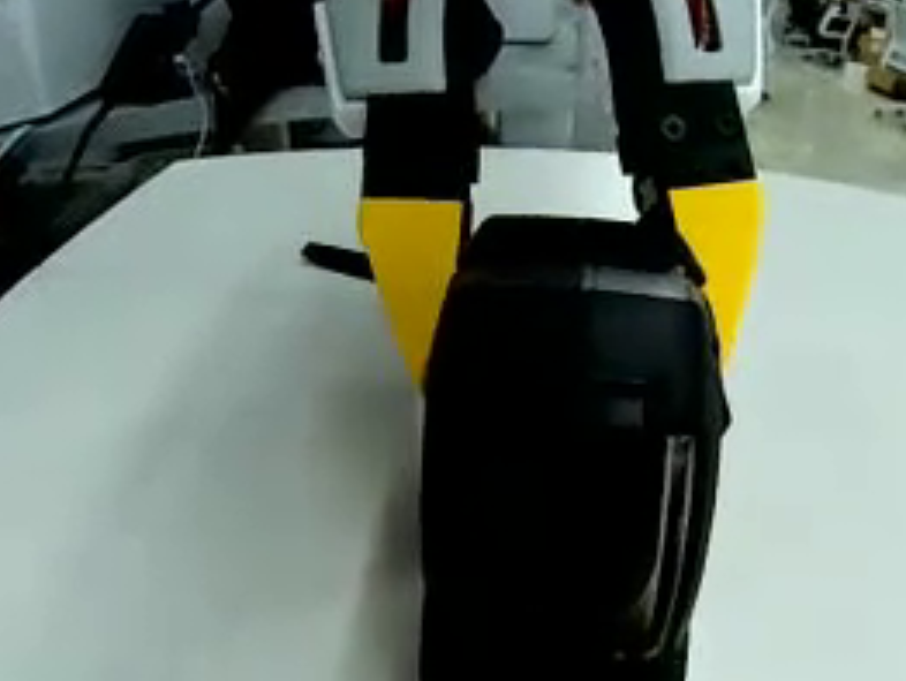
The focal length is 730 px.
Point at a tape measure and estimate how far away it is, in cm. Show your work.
Location: (572, 492)
Opposite edges: (422, 531), (705, 540)
Apparent size = √((705 - 422)² + (540 - 531)²) = 283 px
Actual size ≈ 4.1 cm
Depth = focal length × actual size / apparent size = 730 × 4.1 / 283 = 10.6 cm
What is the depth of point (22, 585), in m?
0.162
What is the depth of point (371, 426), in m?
0.226
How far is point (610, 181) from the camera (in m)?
0.449
